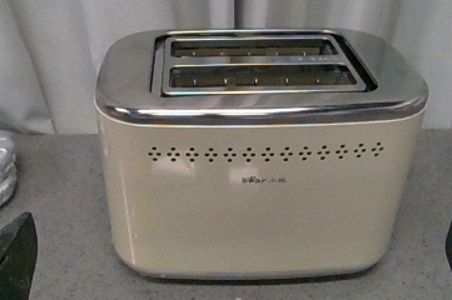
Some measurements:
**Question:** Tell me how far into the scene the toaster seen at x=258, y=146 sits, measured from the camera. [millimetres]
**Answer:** Roughly 348 millimetres

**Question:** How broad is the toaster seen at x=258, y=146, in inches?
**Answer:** Roughly 9.1 inches

